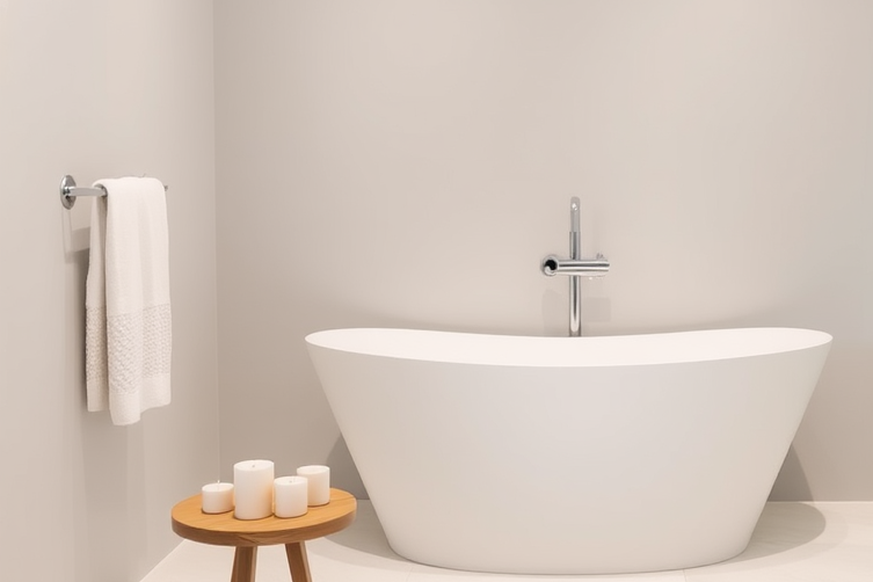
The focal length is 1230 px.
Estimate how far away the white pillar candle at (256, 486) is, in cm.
232.4
